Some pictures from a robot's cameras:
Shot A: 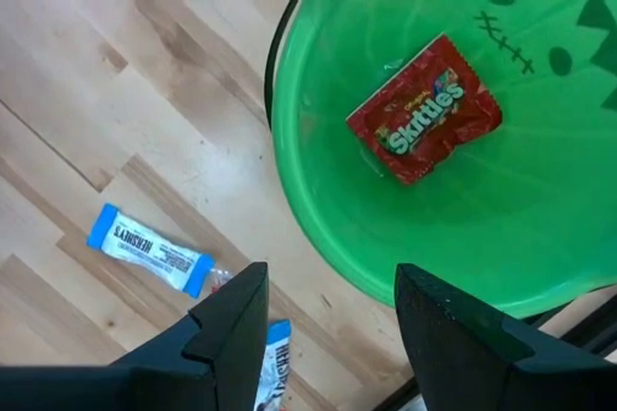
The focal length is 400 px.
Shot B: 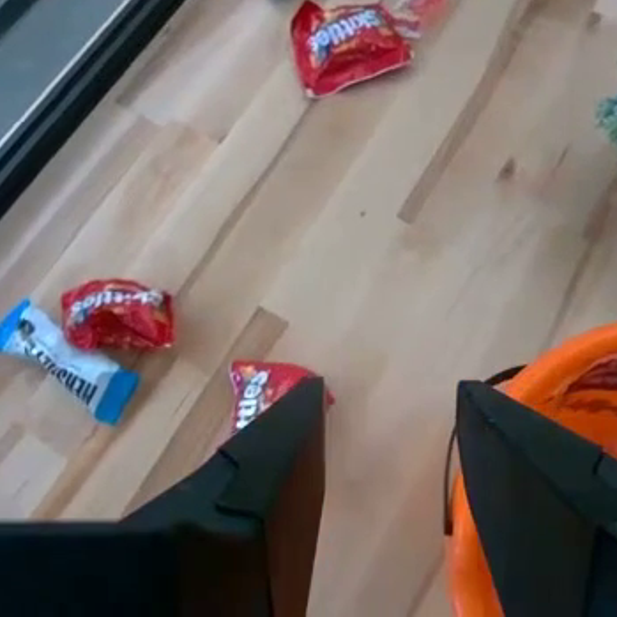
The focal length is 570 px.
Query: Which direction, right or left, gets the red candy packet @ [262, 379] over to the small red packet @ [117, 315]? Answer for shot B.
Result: left
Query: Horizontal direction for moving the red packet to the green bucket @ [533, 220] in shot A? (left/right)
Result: right
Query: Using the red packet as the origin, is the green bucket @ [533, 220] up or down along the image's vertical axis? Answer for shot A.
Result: down
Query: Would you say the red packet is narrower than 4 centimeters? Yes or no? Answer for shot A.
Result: no
